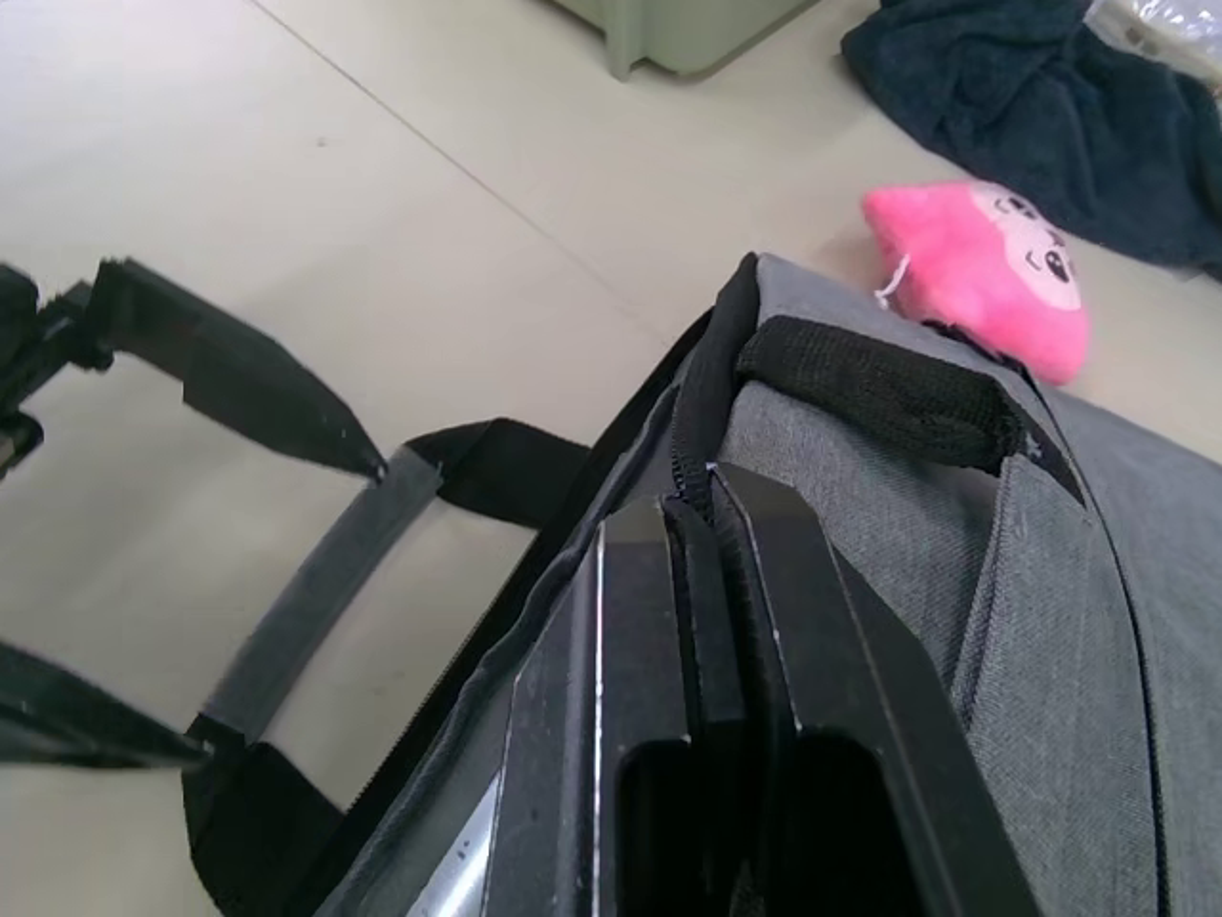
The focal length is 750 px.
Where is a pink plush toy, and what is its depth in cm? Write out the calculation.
Location: (974, 279)
Edges: (863, 210), (1085, 312)
Span in the image = √((1085 − 863)² + (312 − 210)²) = 244 px
Real span ≈ 9.5 cm
Distance = focal length × real span / span in the image = 750 × 9.5 / 244 = 29.2 cm
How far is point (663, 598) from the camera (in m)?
0.07
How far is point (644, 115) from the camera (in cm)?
38.0
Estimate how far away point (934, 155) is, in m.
0.40
